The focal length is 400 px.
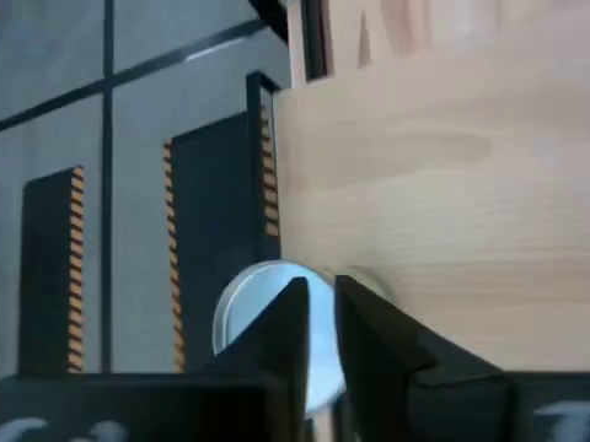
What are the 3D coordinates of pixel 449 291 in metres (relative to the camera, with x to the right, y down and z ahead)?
(0.088, 0.041, 0.231)

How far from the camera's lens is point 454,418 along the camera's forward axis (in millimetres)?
46

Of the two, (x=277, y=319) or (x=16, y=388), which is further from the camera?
(x=277, y=319)

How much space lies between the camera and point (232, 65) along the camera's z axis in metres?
1.31

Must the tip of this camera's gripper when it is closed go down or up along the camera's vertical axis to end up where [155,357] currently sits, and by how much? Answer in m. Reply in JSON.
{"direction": "down", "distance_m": 0.444}

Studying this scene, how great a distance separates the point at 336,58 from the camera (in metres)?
0.28

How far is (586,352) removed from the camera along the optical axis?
0.20m

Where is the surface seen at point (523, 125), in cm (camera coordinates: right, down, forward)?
(12.7, -5.3, 22.5)

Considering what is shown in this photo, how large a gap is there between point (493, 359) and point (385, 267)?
7.6 centimetres

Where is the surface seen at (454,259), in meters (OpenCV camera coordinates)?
(0.091, 0.022, 0.232)

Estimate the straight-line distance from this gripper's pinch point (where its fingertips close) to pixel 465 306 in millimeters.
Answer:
149

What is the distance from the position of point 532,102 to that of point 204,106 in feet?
4.08

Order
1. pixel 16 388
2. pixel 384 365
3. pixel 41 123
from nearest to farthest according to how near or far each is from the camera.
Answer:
pixel 16 388
pixel 384 365
pixel 41 123

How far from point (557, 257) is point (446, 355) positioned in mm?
185

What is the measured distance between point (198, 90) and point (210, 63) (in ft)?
0.33

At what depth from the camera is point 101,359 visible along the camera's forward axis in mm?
1421

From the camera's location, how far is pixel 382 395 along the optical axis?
67 millimetres

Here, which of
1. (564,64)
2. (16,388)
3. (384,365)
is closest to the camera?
(16,388)

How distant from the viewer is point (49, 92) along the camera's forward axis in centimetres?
171.0

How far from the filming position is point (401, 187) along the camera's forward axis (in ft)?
0.82

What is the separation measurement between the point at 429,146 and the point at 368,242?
69mm

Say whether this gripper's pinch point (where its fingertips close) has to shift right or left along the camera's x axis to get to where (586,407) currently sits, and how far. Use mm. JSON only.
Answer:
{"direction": "right", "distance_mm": 20}

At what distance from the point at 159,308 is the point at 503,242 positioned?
1.29 m

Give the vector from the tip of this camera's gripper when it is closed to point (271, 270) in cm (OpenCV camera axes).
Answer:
(-1.7, 0.2, 6.3)

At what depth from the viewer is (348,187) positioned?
263mm

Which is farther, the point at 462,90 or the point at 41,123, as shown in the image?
the point at 41,123
